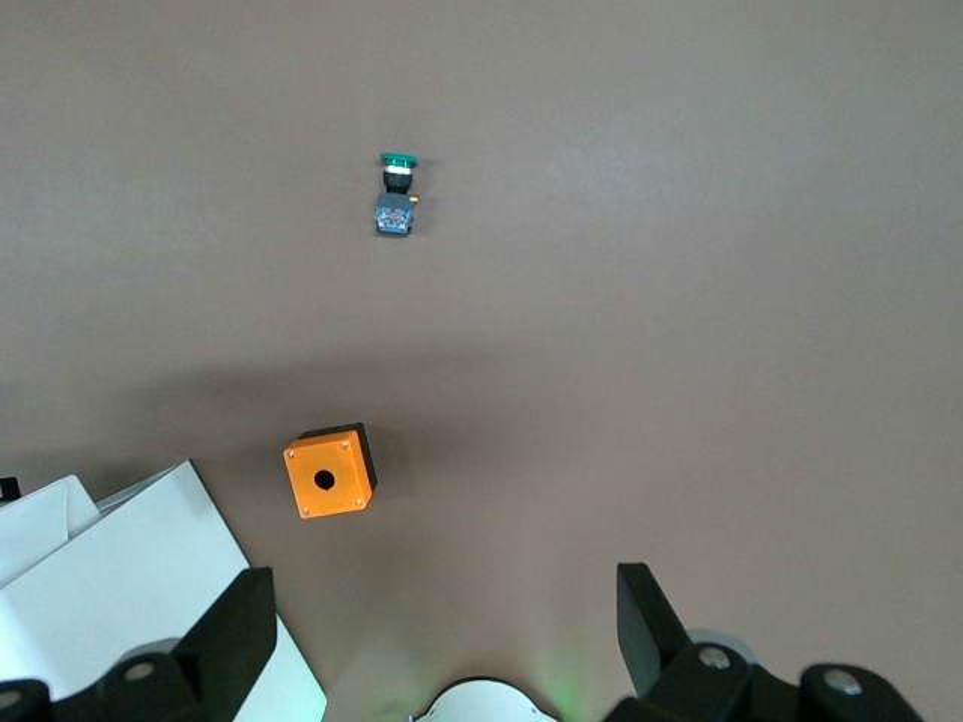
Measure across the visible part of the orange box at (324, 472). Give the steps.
True span: about 8.6 cm
Endpoints: (291, 480), (371, 462)
Span in pixels = sqrt((371 - 291)^2 + (480 - 462)^2) = 82 px
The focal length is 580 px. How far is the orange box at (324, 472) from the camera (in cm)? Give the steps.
Depth = focal length * true span / span in pixels = 580 * 8.6 / 82 = 60.8 cm
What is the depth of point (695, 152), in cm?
59.2
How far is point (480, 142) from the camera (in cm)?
59.8
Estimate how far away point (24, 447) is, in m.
0.68
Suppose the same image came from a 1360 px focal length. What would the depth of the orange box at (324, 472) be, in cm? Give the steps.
Depth = focal length * true span / span in pixels = 1360 * 8.6 / 82 = 142.6 cm
